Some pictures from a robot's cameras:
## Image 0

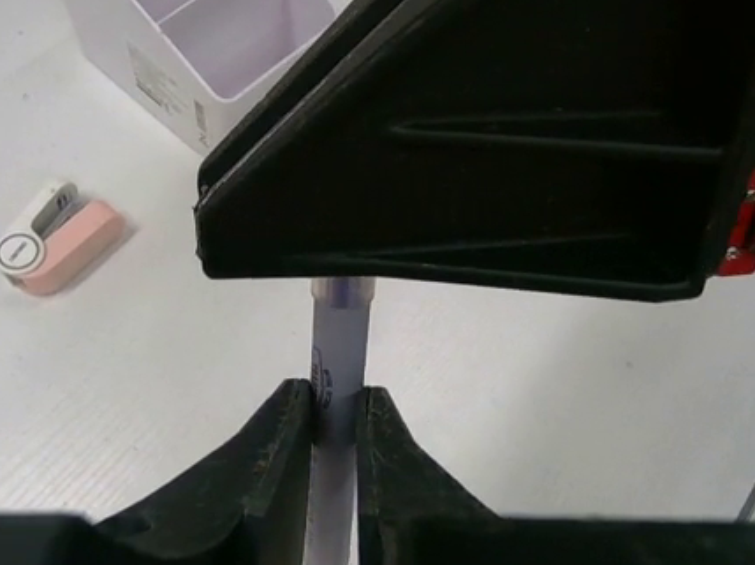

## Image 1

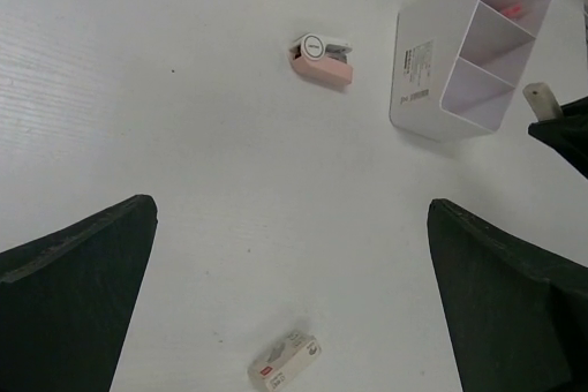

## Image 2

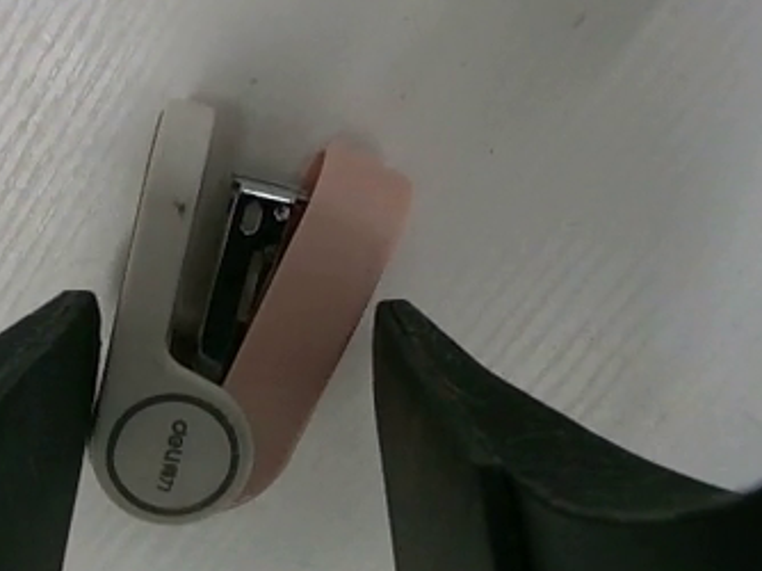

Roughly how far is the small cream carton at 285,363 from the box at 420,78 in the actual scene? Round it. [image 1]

30 centimeters

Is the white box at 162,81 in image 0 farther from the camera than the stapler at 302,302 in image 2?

Yes

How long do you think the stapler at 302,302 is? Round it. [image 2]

5 centimeters

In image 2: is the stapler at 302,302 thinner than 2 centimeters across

No

